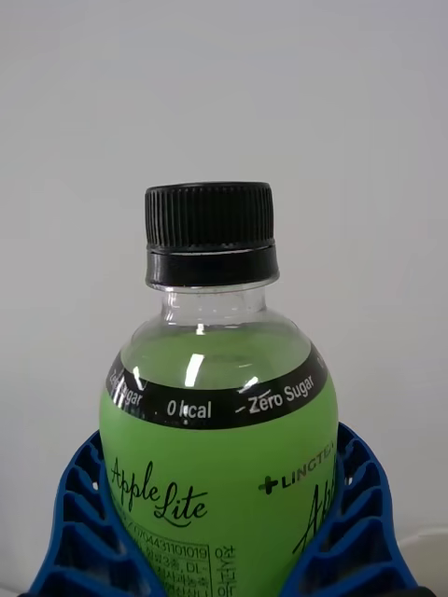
checking depth order, the spot at pixel [354, 157] or the spot at pixel [84, 127] nearer the camera? Use a full sentence. Looking at the spot at pixel [354, 157] and the spot at pixel [84, 127], what sits nearer the lens is the spot at pixel [354, 157].
Based on this photo, what's the distance between the spot at pixel [80, 153] and the spot at pixel [361, 62]? Round it. Use a full sentence. Measured in 3D, the distance from the spot at pixel [80, 153] to the spot at pixel [361, 62] is 34 centimeters.
Work out how far the spot at pixel [107, 333] is from the camera's viewpoint. Round it. Use a full sentence. Measured from the camera, the spot at pixel [107, 333] is 49 centimeters away.
What depth would a depth sensor at the camera report for the spot at pixel [79, 249]? Round it. Use a full sentence. From the lens, the spot at pixel [79, 249] is about 48 centimeters away.
